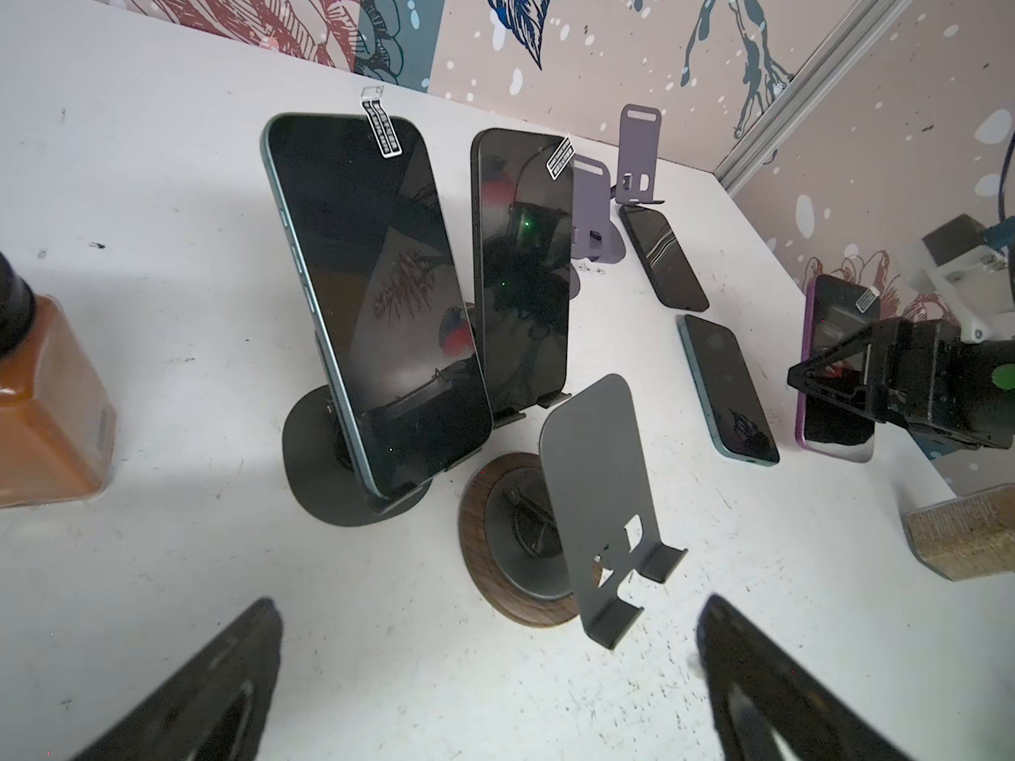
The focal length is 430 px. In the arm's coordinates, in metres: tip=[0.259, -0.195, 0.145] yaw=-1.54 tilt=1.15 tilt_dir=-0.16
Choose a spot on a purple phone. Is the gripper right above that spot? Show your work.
Purple phone: pixel (833, 432)
Where the gripper would land: (366, 670)
Error right in the picture ~ 0.344 m
Error up in the picture ~ 0.152 m
Picture right, in the arm's axes = (cos(yaw), sin(yaw)) = (cos(-1.54), sin(-1.54)) = (0.031, -1.000)
Picture up, in the arm's axes = (-sin(yaw), cos(yaw)) = (1.000, 0.031)
Move = error right * picture right + error up * picture up = 0.344 * (0.031, -1.000) + 0.152 * (1.000, 0.031) = (0.163, -0.339) m
New position = tip + move = (0.259, -0.195) + (0.163, -0.339) = (0.422, -0.534) m
Length of the move = sqrt(0.163**2 + (-0.339)**2) = 0.376 m
Lined up (within 0.02 m)? 0.376 >= 0.02, so no
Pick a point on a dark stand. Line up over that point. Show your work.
Dark stand: pixel (321, 477)
Where the gripper would land: (366, 670)
Error right in the picture ~ -0.037 m
Error up in the picture ~ 0.080 m
Picture right, in the arm's axes = (cos(yaw), sin(yaw)) = (cos(-1.54), sin(-1.54)) = (0.031, -1.000)
Picture up, in the arm's axes = (-sin(yaw), cos(yaw)) = (1.000, 0.031)
Move = error right * picture right + error up * picture up = -0.037 * (0.031, -1.000) + 0.080 * (1.000, 0.031) = (0.079, 0.039) m
New position = tip + move = (0.259, -0.195) + (0.079, 0.039) = (0.338, -0.156) m
Length of the move = sqrt(0.079**2 + 0.039**2) = 0.088 m
Lined up before the move (within 0.02 m)? 0.088 >= 0.02, so no
